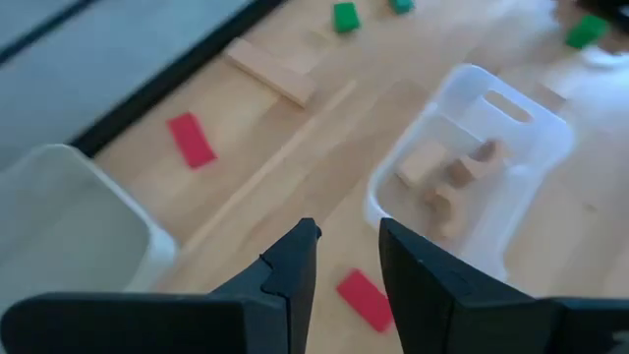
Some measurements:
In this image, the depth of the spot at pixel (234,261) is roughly 0.328 meters.
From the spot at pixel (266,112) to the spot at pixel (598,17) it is 0.530 meters.
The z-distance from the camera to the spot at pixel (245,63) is 0.393 meters.
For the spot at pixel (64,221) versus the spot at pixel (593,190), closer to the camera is the spot at pixel (64,221).
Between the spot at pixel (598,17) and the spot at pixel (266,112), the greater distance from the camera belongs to the spot at pixel (598,17).
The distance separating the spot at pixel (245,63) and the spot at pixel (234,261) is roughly 0.237 meters.
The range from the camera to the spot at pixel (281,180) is 0.361 meters.
